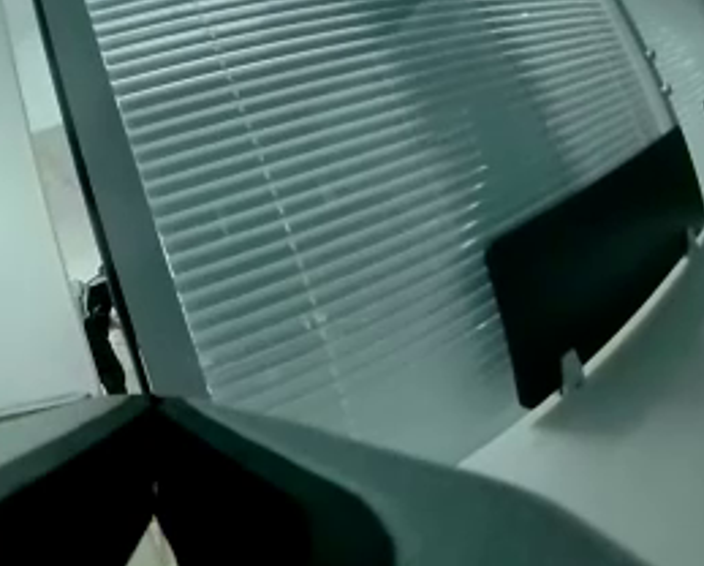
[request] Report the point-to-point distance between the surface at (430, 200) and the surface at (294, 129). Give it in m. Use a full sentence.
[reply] A straight line from the surface at (430, 200) to the surface at (294, 129) would be 0.211 m long.
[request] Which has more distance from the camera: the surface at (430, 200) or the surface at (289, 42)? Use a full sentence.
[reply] Between the surface at (289, 42) and the surface at (430, 200), the more distant from the lens is the surface at (430, 200).
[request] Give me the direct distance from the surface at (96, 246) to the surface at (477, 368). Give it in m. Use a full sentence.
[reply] The vector from the surface at (96, 246) to the surface at (477, 368) has a length of 0.516 m.
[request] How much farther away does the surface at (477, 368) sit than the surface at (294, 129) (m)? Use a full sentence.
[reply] How much farther the surface at (477, 368) is than the surface at (294, 129) from the camera: 0.128 m.
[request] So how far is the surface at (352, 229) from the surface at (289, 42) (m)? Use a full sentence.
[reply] The segment joining the surface at (352, 229) and the surface at (289, 42) has a length of 0.258 m.
